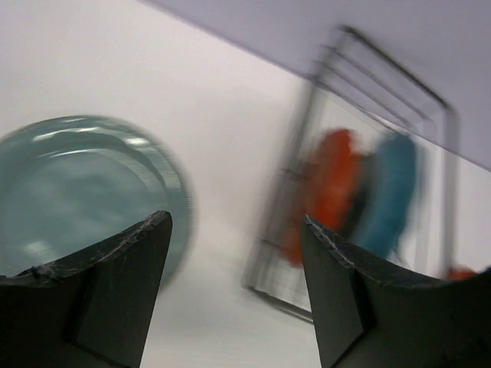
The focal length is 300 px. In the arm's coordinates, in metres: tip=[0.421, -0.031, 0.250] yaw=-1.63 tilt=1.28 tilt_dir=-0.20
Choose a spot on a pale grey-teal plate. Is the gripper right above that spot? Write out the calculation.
Pale grey-teal plate: at (82, 178)
Where the gripper would land: (153, 266)
Offset right in the picture ~ -0.090 m
Offset up in the picture ~ 0.089 m
Picture right, in the arm's axes = (cos(yaw), sin(yaw)) = (cos(-1.63), sin(-1.63)) = (-0.059, -0.998)
Picture up, in the arm's axes = (-sin(yaw), cos(yaw)) = (0.998, -0.059)
Move = offset right * picture right + offset up * picture up = -0.090 * (-0.059, -0.998) + 0.089 * (0.998, -0.059) = (0.094, 0.085) m
New position = tip + move = (0.421, -0.031) + (0.094, 0.085) = (0.515, 0.054) m
Length of the move = sqrt(0.094**2 + 0.085**2) = 0.127 m
Lined up (within 0.02 m)? 0.127 >= 0.02, so no
